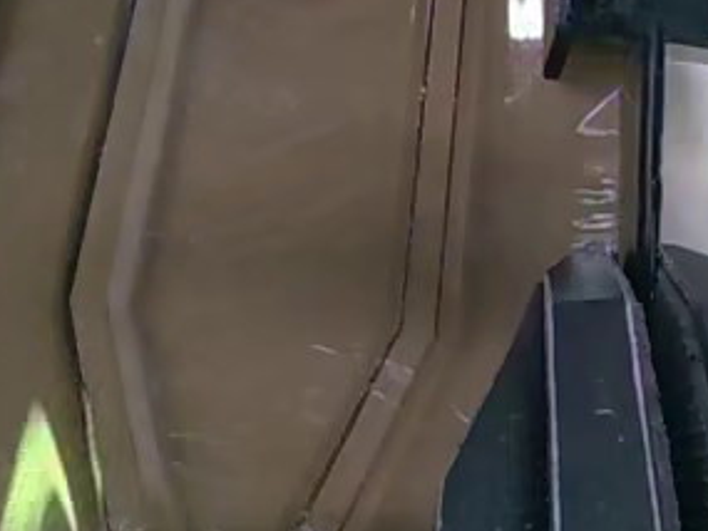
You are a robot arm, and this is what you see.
Question: So how far is the point at 122,286 from the smoky brown translucent plastic lid seen at 185,249 (millimeters)?
Answer: The straight-line distance between the point at 122,286 and the smoky brown translucent plastic lid seen at 185,249 is 7 millimeters.

Question: From the camera's point of view, is the smoky brown translucent plastic lid seen at 185,249 or the point at 669,465 farther away?
Answer: From the camera's viewpoint, the farther of the point at 669,465 and the smoky brown translucent plastic lid seen at 185,249 is the smoky brown translucent plastic lid seen at 185,249.

Question: Give me the range from the camera to the point at 125,78. I need it in millimeters.
Answer: The depth of the point at 125,78 is 113 millimeters.

Question: which one closer to camera, the point at 346,430 or the point at 599,504?
Answer: Looking at the point at 346,430 and the point at 599,504, the camera sits closer to the point at 599,504.

Question: does the point at 363,122 exceed 76 millimeters in distance from the camera
Answer: yes

Question: What's the camera's distance to the point at 314,351 (millimeters)?
Answer: Seen from the camera, the point at 314,351 lies at a depth of 103 millimeters.

